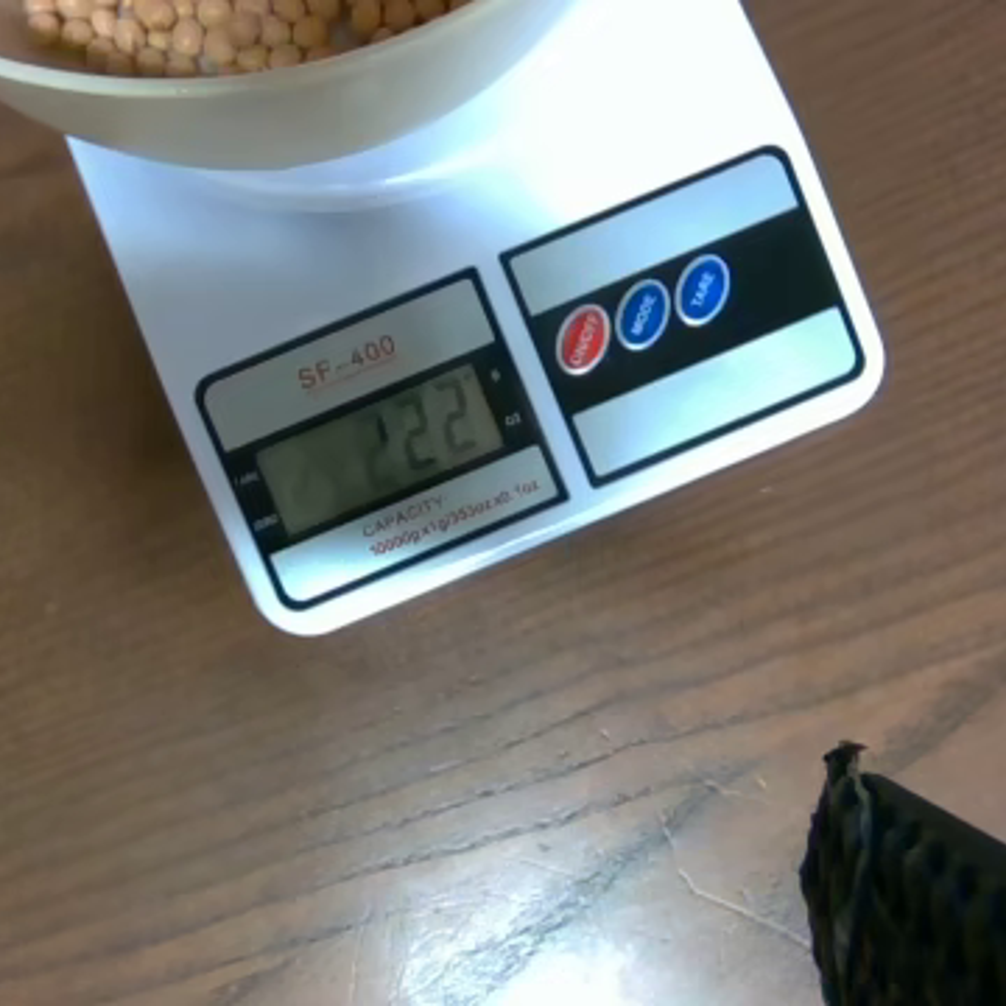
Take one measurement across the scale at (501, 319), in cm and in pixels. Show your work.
True size ≈ 15.0 cm
Edge pixels: (168, 399), (805, 149)
Size in the image = √((805 − 168)² + (399 − 149)²) = 684 px
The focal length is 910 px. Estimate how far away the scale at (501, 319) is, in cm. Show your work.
Depth = focal length × true size ÷ size in the image = 910 × 15.0 ÷ 684 = 20.0 cm
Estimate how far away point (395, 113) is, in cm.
14.3
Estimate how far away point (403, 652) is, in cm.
21.3
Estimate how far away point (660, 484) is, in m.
0.201
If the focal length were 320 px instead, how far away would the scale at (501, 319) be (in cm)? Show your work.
Depth = focal length × true size ÷ size in the image = 320 × 15.0 ÷ 684 = 7.0 cm
